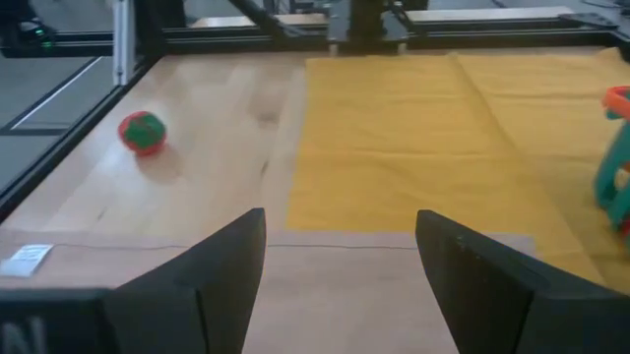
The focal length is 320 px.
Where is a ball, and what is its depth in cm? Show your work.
Location: (141, 128)
Opposite edges: (128, 147), (158, 118)
Span in pixels = sqrt((158 - 128)^2 + (147 - 118)^2) = 42 px
True span ≈ 4.3 cm
Depth = focal length * true span / span in pixels = 320 * 4.3 / 42 = 32.8 cm
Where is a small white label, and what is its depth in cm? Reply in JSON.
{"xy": [21, 265], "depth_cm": 24.8}
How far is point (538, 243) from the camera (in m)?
0.24
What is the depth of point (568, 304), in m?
0.05
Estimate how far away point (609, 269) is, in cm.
22.1
